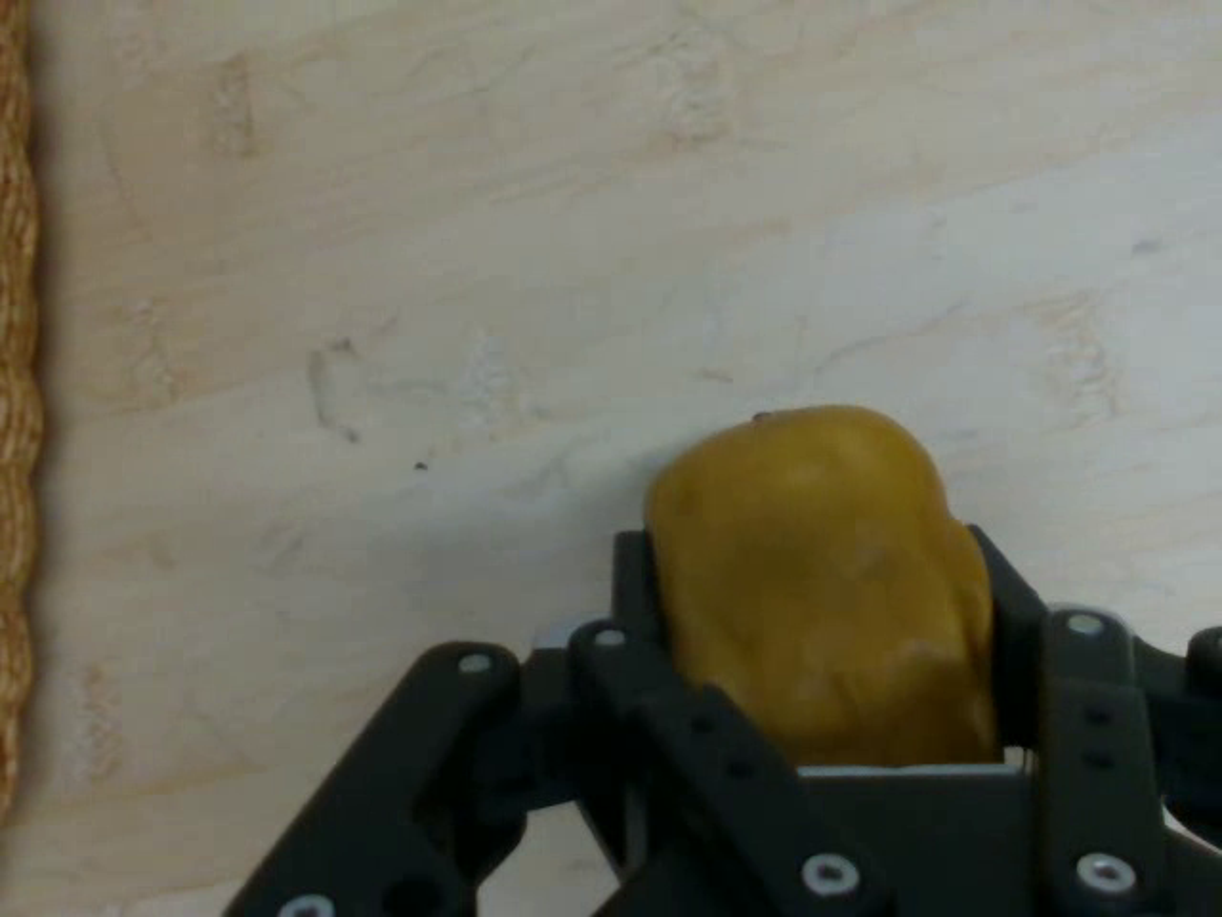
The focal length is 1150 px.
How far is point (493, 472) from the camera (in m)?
0.216
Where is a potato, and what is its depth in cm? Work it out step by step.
Position in the image: (820, 595)
Endpoints: (662, 599), (988, 578)
Size in pixels = √((988 - 662)² + (599 - 578)²) = 327 px
Actual size ≈ 4.5 cm
Depth = focal length · actual size / size in pixels = 1150 · 4.5 / 327 = 15.8 cm
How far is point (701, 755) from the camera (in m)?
0.110
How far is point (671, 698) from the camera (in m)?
0.122
